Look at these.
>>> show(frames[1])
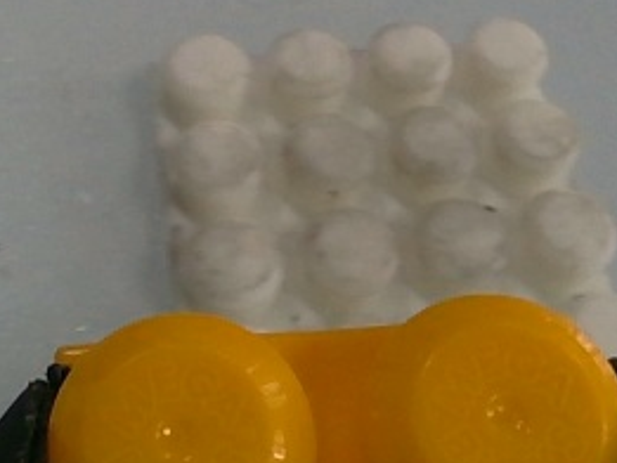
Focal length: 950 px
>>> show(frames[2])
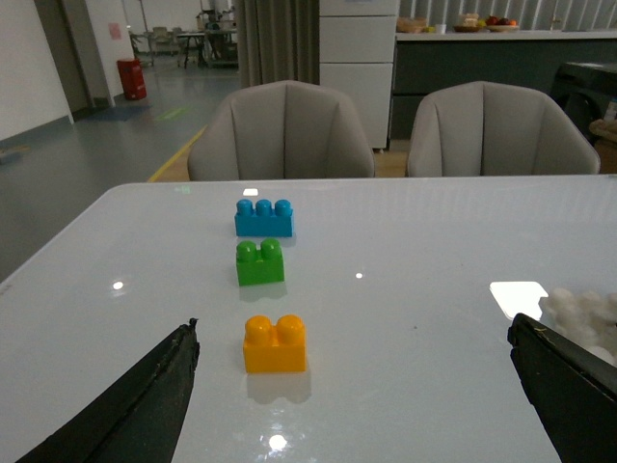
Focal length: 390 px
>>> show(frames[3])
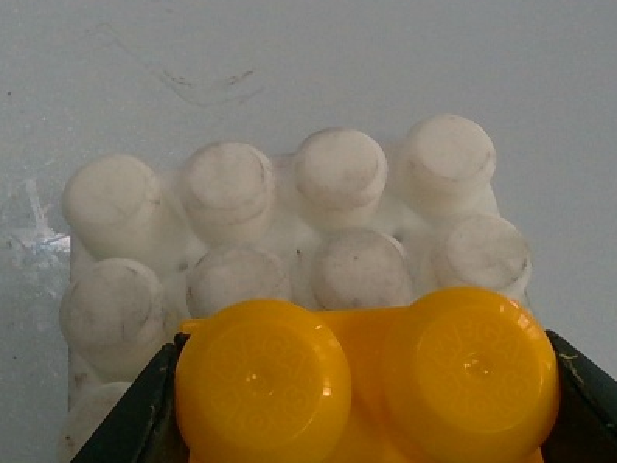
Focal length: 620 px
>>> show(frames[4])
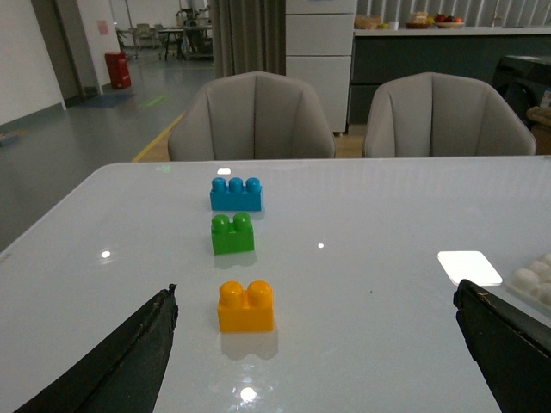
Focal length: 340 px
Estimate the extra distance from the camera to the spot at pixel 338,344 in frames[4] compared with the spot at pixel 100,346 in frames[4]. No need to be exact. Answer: 12 inches.
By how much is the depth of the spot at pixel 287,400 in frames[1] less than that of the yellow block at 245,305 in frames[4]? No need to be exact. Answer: 11 inches.
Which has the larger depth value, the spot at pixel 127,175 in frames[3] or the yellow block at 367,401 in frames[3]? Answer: The spot at pixel 127,175 in frames[3].
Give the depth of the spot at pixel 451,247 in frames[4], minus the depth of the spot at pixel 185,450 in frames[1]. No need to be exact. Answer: 18 inches.
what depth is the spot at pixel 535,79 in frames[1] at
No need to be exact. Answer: 12 inches.
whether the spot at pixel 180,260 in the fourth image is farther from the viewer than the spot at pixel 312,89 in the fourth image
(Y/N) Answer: N.
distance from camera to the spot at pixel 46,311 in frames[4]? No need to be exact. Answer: 18 inches.
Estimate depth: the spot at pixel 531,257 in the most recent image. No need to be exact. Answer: 20 inches.
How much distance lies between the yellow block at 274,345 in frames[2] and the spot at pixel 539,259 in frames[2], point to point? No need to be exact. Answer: 17 inches.
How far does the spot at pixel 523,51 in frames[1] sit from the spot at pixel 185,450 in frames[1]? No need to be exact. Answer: 9 inches.
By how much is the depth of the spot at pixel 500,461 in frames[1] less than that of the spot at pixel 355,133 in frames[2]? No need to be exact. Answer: 35 inches.
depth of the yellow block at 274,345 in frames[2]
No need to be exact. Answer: 15 inches.
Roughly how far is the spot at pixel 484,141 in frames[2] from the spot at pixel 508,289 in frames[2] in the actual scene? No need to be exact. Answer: 26 inches.
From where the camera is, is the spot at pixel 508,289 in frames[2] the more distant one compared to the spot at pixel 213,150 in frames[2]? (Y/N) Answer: N.
